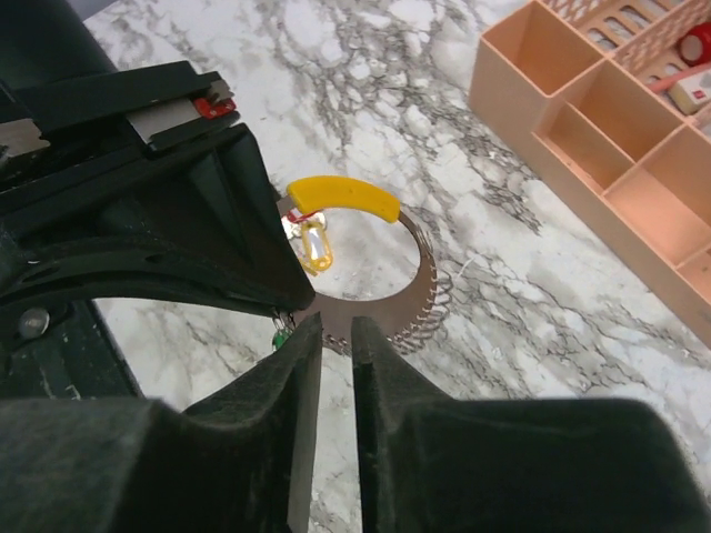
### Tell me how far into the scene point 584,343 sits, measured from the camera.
About 36.6 cm.

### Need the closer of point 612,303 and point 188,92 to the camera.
Point 188,92.

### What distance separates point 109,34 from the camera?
About 52.8 cm.

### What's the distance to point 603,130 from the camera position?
About 39.0 cm.

